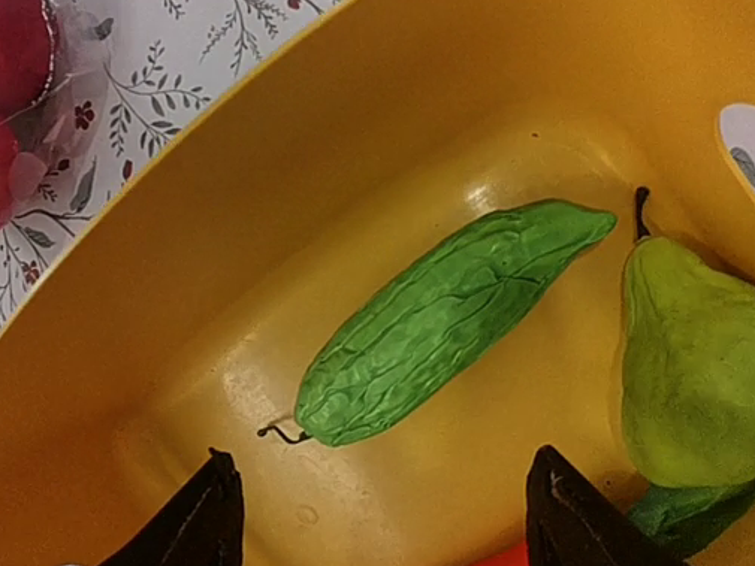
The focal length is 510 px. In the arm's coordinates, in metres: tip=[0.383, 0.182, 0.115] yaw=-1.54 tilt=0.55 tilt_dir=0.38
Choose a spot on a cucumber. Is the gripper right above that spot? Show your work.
Cucumber: pixel (441, 315)
Going straight down, the gripper lands at: (422, 389)
Offset right in the picture ~ 0.007 m
Offset up in the picture ~ 0.025 m
Picture right, in the arm's axes = (cos(yaw), sin(yaw)) = (cos(-1.54), sin(-1.54)) = (0.031, -1.000)
Picture up, in the arm's axes = (-sin(yaw), cos(yaw)) = (1.000, 0.031)
Move = offset right * picture right + offset up * picture up = 0.007 * (0.031, -1.000) + 0.025 * (1.000, 0.031) = (0.025, -0.006) m
New position = tip + move = (0.383, 0.182) + (0.025, -0.006) = (0.408, 0.176) m
Distance to move = sqrt(0.025**2 + (-0.006)**2) = 0.026 m
Lined up (within 0.02 m)? 0.026 >= 0.02, so no
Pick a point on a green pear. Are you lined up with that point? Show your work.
Green pear: pixel (710, 369)
Going straight down, the gripper lands at: (422, 389)
Offset right in the picture ~ 0.087 m
Offset up in the picture ~ 0.008 m
Picture right, in the arm's axes = (cos(yaw), sin(yaw)) = (cos(-1.54), sin(-1.54)) = (0.031, -1.000)
Picture up, in the arm's axes = (-sin(yaw), cos(yaw)) = (1.000, 0.031)
Move = offset right * picture right + offset up * picture up = 0.087 * (0.031, -1.000) + 0.008 * (1.000, 0.031) = (0.011, -0.087) m
New position = tip + move = (0.383, 0.182) + (0.011, -0.087) = (0.394, 0.095) m
Distance to move = sqrt(0.011**2 + (-0.087)**2) = 0.088 m
Lined up (within 0.02 m)? 0.088 >= 0.02, so no
